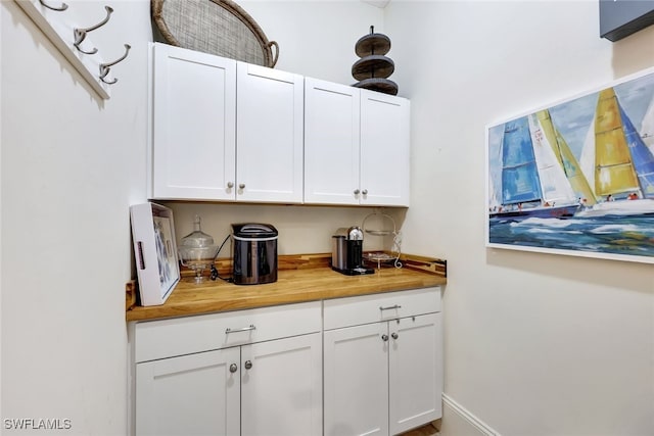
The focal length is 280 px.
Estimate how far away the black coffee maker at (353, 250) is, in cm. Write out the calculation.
Edges: (352, 226), (352, 275)
Physical span ≈ 31.1 cm
Span in the image = 275 − 226 = 49 px
Distance = focal length × physical span / span in the image = 280 × 31.1 / 49 = 177.7 cm
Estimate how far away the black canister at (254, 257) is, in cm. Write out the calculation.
Edges: (254, 222), (254, 284)
Physical span ≈ 32.1 cm
Span in the image = 284 − 222 = 62 px
Distance = focal length × physical span / span in the image = 280 × 32.1 / 62 = 145.0 cm
